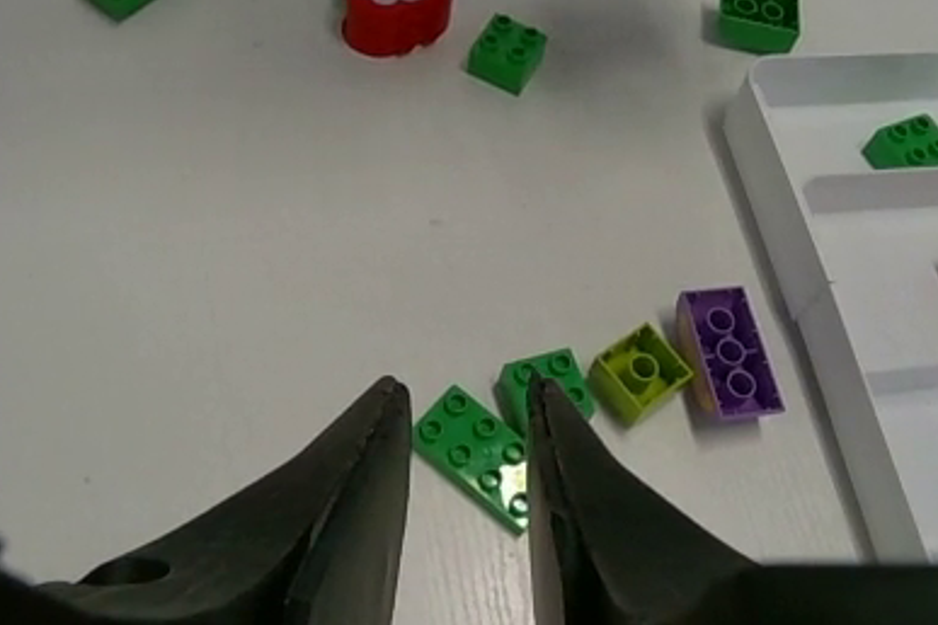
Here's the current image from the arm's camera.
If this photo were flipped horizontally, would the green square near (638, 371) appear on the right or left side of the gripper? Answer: left
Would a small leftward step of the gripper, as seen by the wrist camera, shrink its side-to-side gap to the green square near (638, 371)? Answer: no
